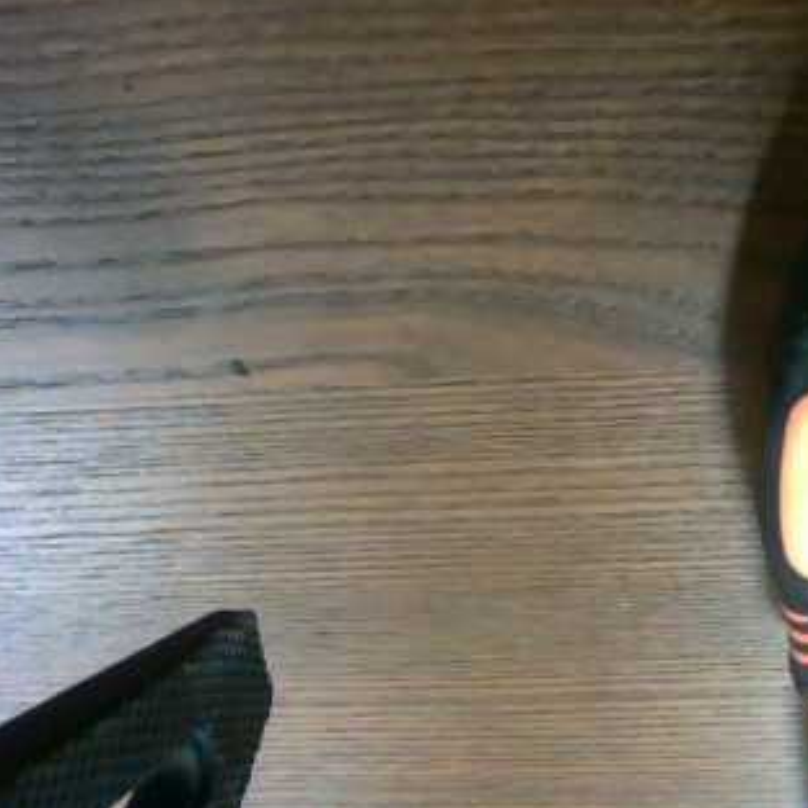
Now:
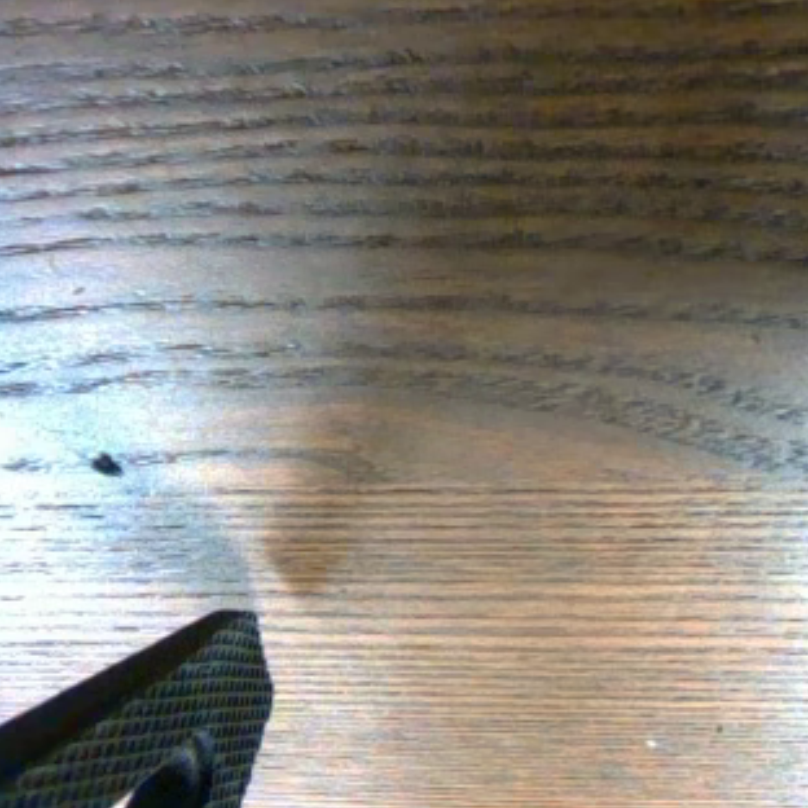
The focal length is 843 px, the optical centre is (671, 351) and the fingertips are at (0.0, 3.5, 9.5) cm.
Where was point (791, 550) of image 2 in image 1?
[721, 422]
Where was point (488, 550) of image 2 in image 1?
[507, 430]
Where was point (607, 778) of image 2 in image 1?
[591, 642]
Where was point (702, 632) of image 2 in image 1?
[661, 496]
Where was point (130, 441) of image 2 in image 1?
[260, 350]
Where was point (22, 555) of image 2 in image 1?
[160, 450]
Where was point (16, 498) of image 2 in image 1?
[167, 400]
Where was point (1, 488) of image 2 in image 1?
[157, 392]
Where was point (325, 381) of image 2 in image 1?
[402, 299]
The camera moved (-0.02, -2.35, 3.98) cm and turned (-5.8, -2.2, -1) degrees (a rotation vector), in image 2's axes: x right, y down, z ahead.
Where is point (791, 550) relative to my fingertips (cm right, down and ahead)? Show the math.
Same point in image 1: (721, 422)
Lens distortion: small
Without the rotation = (721, 422) rotated by (5.8, 2.2, 1) degrees = (753, 338)
Parallax in y = 338 - 550 = -212 px
Pixels from centre = 338 - 351 = -13 px
Depth = (focal length * move down - pixels from centre * move ahead) / parallax = (843 * (-2.35) - (-13) * 3.98) / (-212) = (-1981.05 - (-51.74)) / (-212) = -1929.31 / (-212) = 9.1 cm
Right of the camera = (x - centre x) * depth / focal length = (791 - 671) * 9.1 / 843 = 1.3 cm
Down from the camera = (y - centre y) * depth / focal length = (550 - 351) * 9.1 / 843 = 2.1 cm
From the fingertips = (right, down, depth) - fingertips = (1.3, 2.1, 9.1) - (0.0, 3.5, 9.5) = (1.3, -1.4, -0.4) cm
Between the fingers? maybe
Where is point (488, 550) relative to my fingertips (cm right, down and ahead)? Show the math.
Same point in image 1: (507, 430)
Lens distortion: small
Without the rotation = (507, 430) rotated by (5.8, 2.2, 1) degrees = (540, 342)
Parallax in y = 342 - 550 = -208 px
Pixels from centre = 342 - 351 = -9 px
Depth = (focal length * move down - pixels from centre * move ahead) / parallax = (843 * (-2.35) - (-9) * 3.98) / (-208) = (-1981.05 - (-35.82)) / (-208) = -1945.23 / (-208) = 9.4 cm
Right of the camera = (x - centre x) * depth / focal length = (488 - 671) * 9.4 / 843 = -2.0 cm
Down from the camera = (y - centre y) * depth / focal length = (550 - 351) * 9.4 / 843 = 2.2 cm
From the fingertips = (right, down, depth) - fingertips = (-2.0, 2.2, 9.4) - (0.0, 3.5, 9.5) = (-2.0, -1.3, -0.1) cm
Between the fingers? maybe
